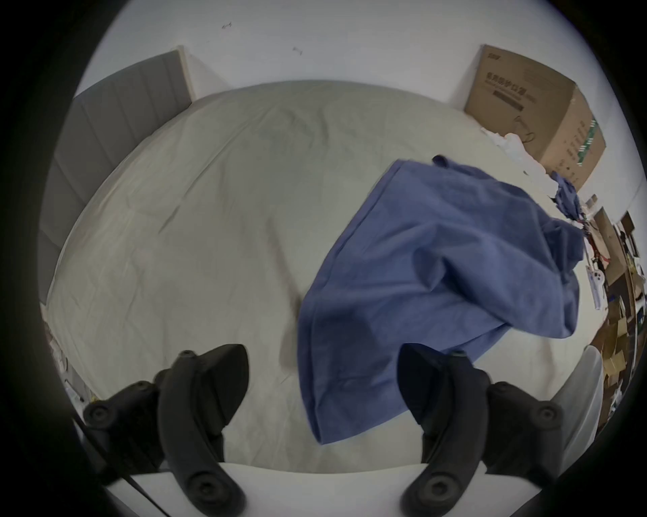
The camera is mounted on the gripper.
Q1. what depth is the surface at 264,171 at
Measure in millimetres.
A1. roughly 224 millimetres

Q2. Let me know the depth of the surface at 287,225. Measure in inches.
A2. roughly 7.1 inches

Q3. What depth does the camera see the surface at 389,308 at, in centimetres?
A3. roughly 14.1 centimetres

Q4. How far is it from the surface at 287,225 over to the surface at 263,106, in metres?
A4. roughly 0.440 metres

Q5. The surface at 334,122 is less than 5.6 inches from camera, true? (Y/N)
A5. N

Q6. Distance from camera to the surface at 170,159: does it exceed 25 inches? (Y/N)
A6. N

